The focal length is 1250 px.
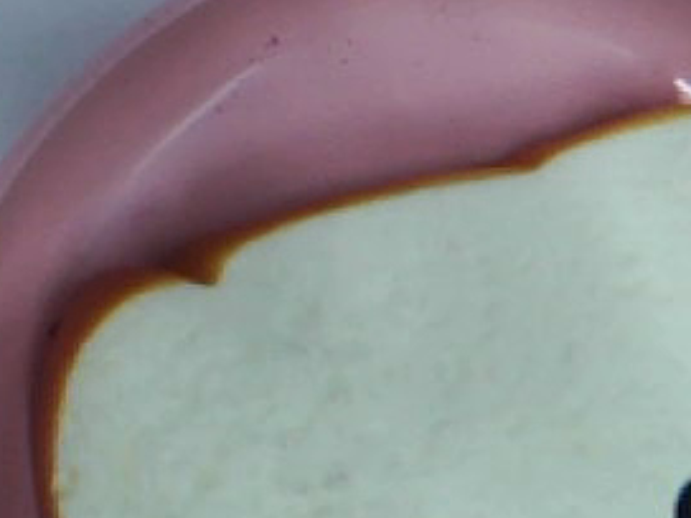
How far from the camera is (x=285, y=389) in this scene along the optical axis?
8.02 inches

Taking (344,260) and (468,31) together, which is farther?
(468,31)

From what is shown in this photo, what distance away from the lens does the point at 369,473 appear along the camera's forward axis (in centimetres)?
20.7

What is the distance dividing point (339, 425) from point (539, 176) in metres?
0.056

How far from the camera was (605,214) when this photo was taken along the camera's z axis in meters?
0.221

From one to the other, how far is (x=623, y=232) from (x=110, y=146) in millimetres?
90

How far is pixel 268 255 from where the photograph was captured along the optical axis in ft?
0.677

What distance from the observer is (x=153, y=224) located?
0.217 meters

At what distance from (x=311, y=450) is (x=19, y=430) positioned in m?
0.049

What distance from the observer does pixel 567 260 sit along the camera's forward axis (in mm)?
220

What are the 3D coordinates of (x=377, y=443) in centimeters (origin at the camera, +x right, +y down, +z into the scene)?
(0.5, 3.0, 20.8)

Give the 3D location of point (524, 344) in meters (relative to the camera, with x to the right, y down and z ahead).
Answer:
(0.031, 0.015, 0.217)

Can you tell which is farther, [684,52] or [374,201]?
[684,52]

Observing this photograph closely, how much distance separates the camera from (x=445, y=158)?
235 millimetres

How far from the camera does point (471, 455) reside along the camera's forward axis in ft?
0.698

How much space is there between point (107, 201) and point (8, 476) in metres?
0.049

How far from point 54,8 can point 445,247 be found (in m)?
0.082

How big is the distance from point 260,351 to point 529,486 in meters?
0.052

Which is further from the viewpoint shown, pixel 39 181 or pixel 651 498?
pixel 651 498

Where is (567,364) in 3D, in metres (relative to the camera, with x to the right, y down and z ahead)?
(0.038, 0.018, 0.219)

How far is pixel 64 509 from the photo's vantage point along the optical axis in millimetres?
196
